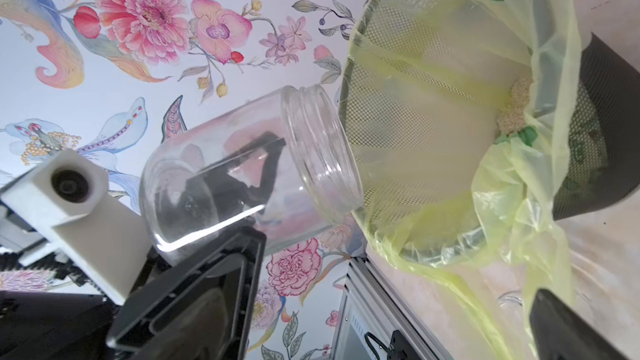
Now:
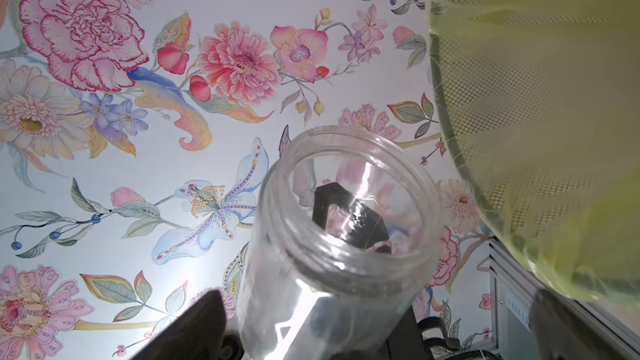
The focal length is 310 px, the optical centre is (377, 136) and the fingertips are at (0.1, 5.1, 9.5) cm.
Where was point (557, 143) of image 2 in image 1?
[417, 170]
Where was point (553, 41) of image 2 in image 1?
[432, 98]
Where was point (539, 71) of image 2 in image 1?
[418, 115]
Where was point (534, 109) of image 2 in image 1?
[408, 141]
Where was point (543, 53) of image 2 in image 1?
[424, 103]
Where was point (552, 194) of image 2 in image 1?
[405, 204]
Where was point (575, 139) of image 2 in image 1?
[430, 171]
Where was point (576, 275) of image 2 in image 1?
[403, 249]
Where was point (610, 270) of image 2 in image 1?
[424, 245]
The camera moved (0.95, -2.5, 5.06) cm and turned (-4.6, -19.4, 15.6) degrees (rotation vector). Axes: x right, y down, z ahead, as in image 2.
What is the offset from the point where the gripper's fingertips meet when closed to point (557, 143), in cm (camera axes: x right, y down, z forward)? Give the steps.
Same point in image 1: (417, 170)
Lens distortion: small, but non-square pixels can throw off triangulation
Depth ≈ 25.7 cm
Right of the camera = (x − centre x) × depth ÷ focal length = (557 − 377) × 25.7 ÷ 310 = 14.9 cm
Down from the camera = (y − centre y) × depth ÷ focal length = (143 − 136) × 25.7 ÷ 310 = 0.6 cm
Offset = (right, down, depth) − fingertips = (14.9, 0.6, 25.7) − (0.1, 5.1, 9.5) = (14.8, -4.5, 16.2) cm
Between the fingers? no
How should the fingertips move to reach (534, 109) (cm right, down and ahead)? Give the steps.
Same point in image 1: (408, 141)
Lens distortion: small, but non-square pixels can throw off triangulation
Depth ≈ 27.2 cm
Right of the camera = (x − centre x) × depth ÷ focal length = (534 − 377) × 27.2 ÷ 310 = 13.8 cm
Down from the camera = (y − centre y) × depth ÷ focal length = (109 − 136) × 27.2 ÷ 310 = -2.4 cm
Offset = (right, down, depth) − fingertips = (13.8, -2.4, 27.2) − (0.1, 5.1, 9.5) = (13.7, -7.5, 17.7) cm
Between the fingers? no
